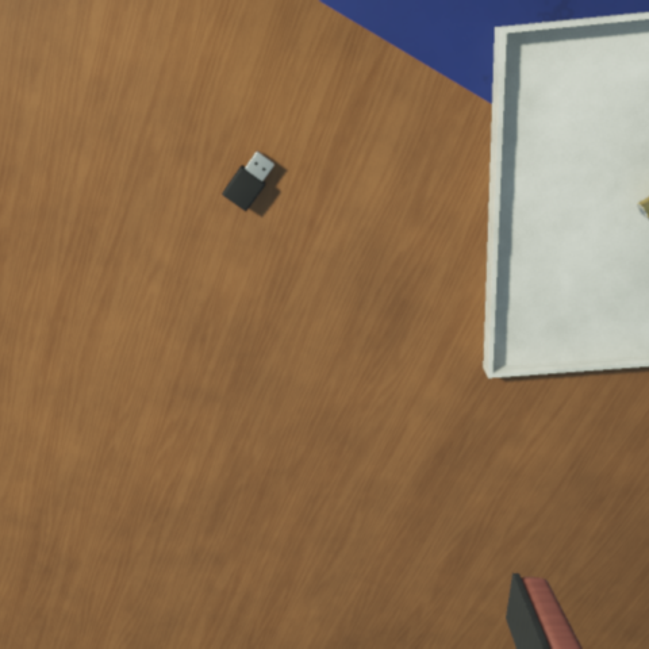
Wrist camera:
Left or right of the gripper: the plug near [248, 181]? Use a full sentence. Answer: Compared with the jaws, the plug near [248, 181] is off to the left.
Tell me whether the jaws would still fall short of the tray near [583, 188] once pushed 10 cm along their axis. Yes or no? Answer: Yes
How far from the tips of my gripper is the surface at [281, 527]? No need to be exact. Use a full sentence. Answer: The surface at [281, 527] is located 38 cm from the end effector's fingertips.
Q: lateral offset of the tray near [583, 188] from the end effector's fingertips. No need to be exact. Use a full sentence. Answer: Seen from the wrist camera, the tray near [583, 188] is offset from the fingertips by 17 cm to the right.
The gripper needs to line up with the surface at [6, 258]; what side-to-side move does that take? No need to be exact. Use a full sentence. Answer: The side offset from the fingertips to the surface at [6, 258] works out to 17 cm to the left.
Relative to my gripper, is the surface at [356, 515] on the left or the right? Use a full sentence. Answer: To grasp the surface at [356, 515], the jaws have to slide right.
